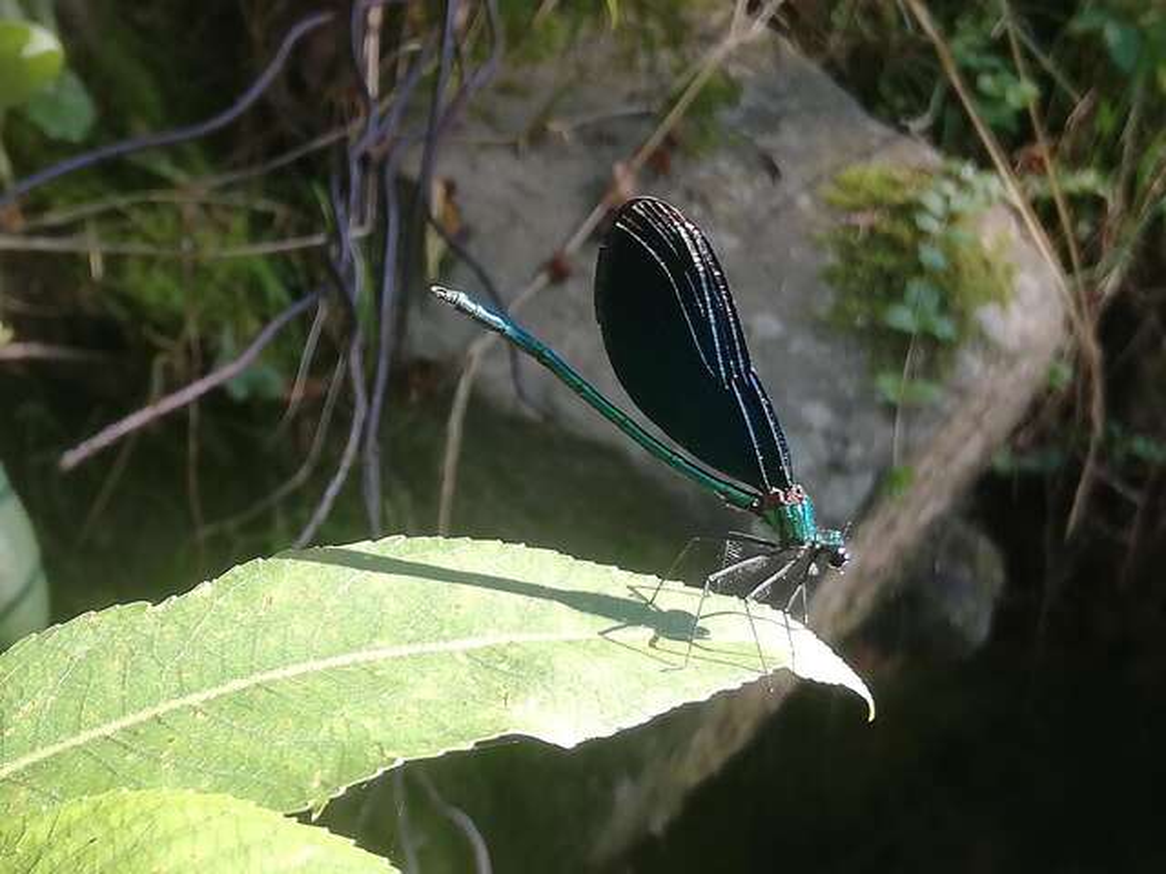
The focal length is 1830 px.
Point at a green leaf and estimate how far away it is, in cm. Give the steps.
Location: (62, 110)
Edges: (33, 95), (92, 124)
Size in pixels = sqrt((92 - 33)^2 + (124 - 95)^2) = 66 px
Actual size ≈ 1.0 cm
Depth = focal length * actual size / size in pixels = 1830 * 1.0 / 66 = 27.7 cm
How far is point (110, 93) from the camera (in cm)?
30.2
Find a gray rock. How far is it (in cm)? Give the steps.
Location: (782, 357)
Edges: (658, 81), (775, 707)
Size in pixels = sqrt((775 - 658)^2 + (707 - 81)^2) = 637 px
Actual size ≈ 10.3 cm
Depth = focal length * actual size / size in pixels = 1830 * 10.3 / 637 = 29.6 cm
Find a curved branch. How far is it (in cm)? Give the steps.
Location: (186, 390)
Edges: (61, 468), (319, 295)
Size in pixels = sqrt((319 - 61)^2 + (468 - 295)^2) = 311 px
Actual size ≈ 4.5 cm
Depth = focal length * actual size / size in pixels = 1830 * 4.5 / 311 = 26.5 cm
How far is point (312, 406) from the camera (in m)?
0.303
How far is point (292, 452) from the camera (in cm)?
30.7
